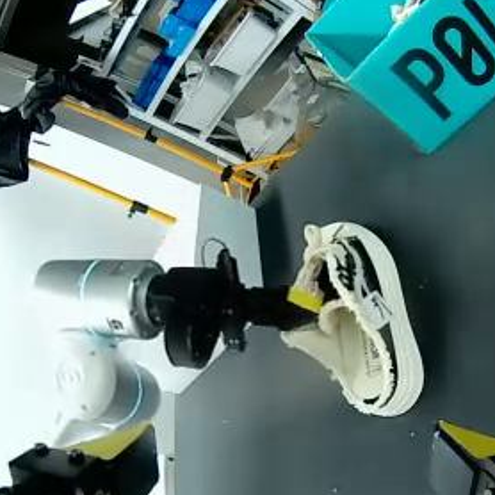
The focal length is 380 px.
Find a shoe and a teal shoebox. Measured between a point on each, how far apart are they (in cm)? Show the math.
Shoe: at (351, 298), depth ≈ 34.6 cm
Teal shoebox: at (422, 70), depth ≈ 34.2 cm
Gap across the image ≈ 26.7 cm
Depth gap = 34.6 - 34.2 = 0.4 cm
Total distance = √(gap across the image² + depth gap²) = √(26.7² + 0.4²) = 26.7 cm
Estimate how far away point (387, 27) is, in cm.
51.1
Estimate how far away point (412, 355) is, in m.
0.342
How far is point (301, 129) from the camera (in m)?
2.285
